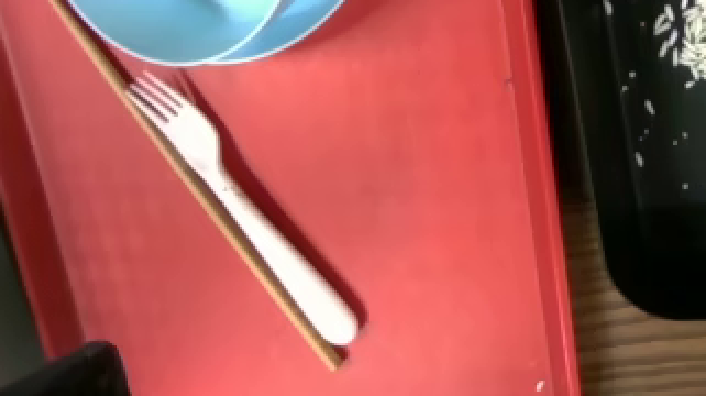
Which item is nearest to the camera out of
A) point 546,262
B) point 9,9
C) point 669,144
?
point 669,144

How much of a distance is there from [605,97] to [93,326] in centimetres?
31.8

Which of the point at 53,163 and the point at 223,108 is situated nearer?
the point at 223,108

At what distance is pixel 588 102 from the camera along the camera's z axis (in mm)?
245

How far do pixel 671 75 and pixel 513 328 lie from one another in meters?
0.133

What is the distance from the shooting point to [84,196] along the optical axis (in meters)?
0.409

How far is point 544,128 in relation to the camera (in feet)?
0.884

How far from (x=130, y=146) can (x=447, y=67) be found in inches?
6.98

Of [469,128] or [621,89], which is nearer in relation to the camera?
[621,89]

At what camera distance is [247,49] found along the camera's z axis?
309mm

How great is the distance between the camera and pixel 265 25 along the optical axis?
27.7 cm

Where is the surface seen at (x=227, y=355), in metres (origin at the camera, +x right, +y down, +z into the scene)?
(-0.063, 0.081, 0.400)

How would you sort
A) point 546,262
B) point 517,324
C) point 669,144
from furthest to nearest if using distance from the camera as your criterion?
point 517,324 > point 546,262 > point 669,144

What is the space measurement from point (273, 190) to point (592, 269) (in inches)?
6.03

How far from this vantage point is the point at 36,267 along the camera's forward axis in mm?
431

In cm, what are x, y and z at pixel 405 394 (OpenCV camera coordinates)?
(2.7, 9.5, 35.9)

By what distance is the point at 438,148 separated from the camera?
307 mm

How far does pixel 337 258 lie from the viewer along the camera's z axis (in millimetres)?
349

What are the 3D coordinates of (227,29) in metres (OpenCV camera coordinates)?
(-0.054, -0.075, 0.322)

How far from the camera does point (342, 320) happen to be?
35.2 cm

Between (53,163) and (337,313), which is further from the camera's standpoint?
(53,163)

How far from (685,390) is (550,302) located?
6.9cm

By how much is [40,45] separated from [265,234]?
0.157m
